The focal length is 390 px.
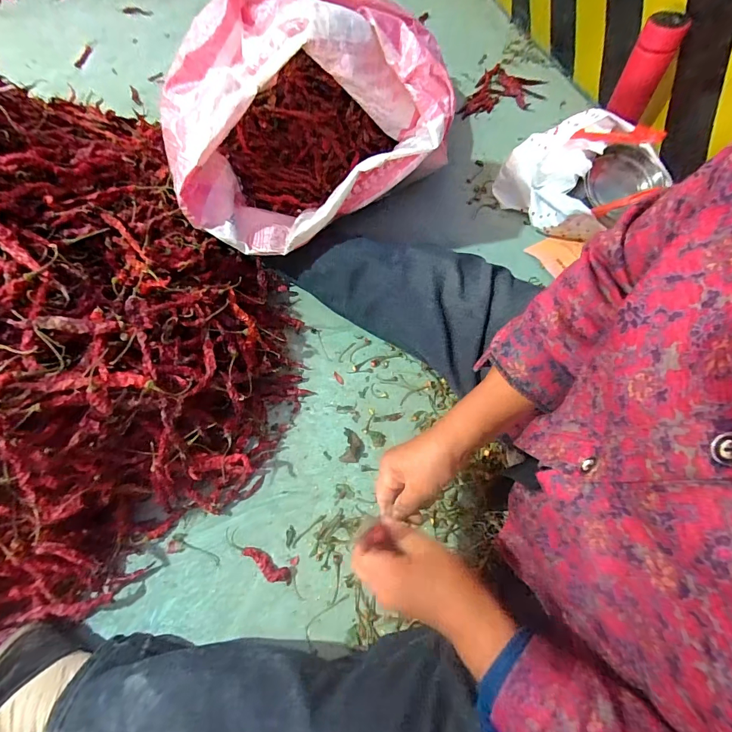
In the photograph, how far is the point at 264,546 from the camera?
1.663ft

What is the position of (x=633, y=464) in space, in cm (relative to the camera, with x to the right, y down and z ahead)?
(14.2, 5.2, 20.5)

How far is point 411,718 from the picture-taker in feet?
1.00

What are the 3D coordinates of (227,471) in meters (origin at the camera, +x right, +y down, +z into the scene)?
(-0.188, 0.143, 0.525)

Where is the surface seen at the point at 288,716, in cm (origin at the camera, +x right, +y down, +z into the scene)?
(-6.8, 30.9, 34.1)

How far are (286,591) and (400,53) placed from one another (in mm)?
686

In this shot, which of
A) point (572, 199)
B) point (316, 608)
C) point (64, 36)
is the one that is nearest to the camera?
point (316, 608)

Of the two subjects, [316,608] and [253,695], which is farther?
[316,608]

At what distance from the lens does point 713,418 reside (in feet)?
0.58

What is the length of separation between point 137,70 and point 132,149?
0.64 meters

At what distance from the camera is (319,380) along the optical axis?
0.61m

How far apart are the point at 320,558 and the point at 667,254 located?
47.1cm

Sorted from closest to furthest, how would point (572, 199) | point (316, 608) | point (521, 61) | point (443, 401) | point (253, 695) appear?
point (253, 695)
point (316, 608)
point (443, 401)
point (572, 199)
point (521, 61)

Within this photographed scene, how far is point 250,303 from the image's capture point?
24.72 inches

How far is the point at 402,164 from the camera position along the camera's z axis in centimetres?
56.5

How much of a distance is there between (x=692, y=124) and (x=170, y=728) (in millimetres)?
1104

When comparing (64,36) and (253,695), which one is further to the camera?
(64,36)

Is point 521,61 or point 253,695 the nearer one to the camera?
point 253,695

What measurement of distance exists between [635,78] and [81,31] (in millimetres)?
1513

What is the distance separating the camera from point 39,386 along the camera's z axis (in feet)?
1.31

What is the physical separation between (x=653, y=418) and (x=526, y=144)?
67.9 centimetres

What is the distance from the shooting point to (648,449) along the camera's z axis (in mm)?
198

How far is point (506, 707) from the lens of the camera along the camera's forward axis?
0.855 feet
